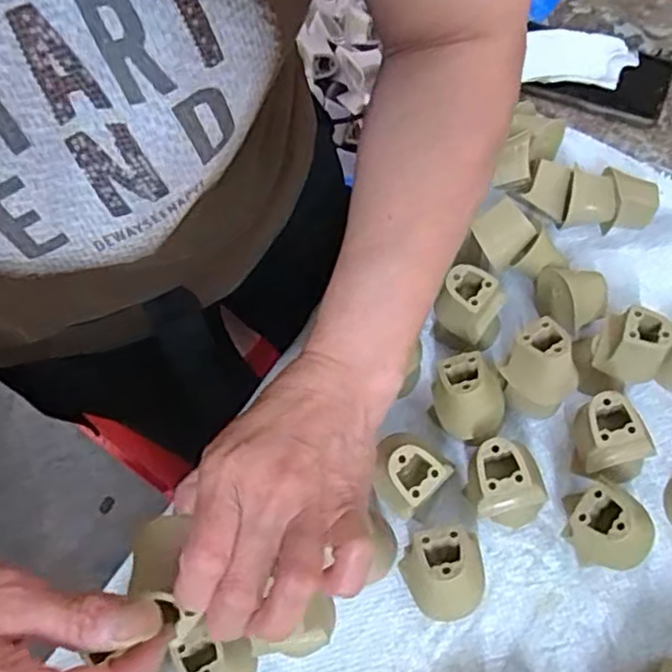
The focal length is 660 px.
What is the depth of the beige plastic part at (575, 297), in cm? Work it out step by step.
Opposite edges: (534, 300), (607, 300)
Actual span ≈ 5.3 cm
Span in pixels = 607 - 534 = 73 px
Depth = focal length · actual span / span in pixels = 660 · 5.3 / 73 = 47.9 cm
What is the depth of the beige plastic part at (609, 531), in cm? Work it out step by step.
Opposite edges: (565, 529), (654, 529)
Actual span ≈ 5.3 cm
Span in pixels = 654 - 565 = 89 px
Depth = focal length · actual span / span in pixels = 660 · 5.3 / 89 = 39.3 cm
